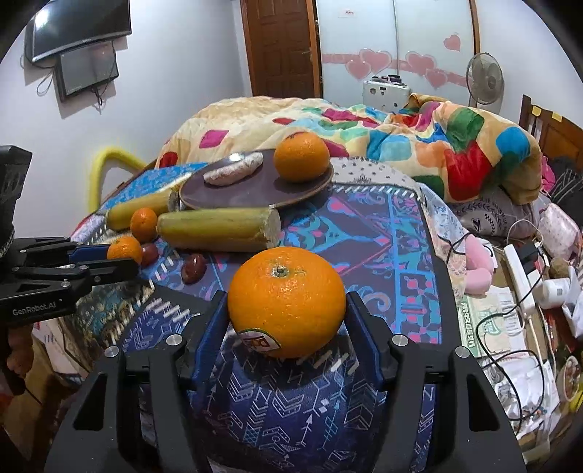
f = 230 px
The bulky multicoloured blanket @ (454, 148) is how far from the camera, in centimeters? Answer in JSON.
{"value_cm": 44.7}
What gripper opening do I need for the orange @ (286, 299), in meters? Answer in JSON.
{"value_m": 0.056}
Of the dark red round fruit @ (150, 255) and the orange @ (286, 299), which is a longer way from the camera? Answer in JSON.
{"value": "dark red round fruit"}
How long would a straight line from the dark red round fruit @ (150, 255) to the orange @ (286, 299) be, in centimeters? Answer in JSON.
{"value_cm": 15.7}
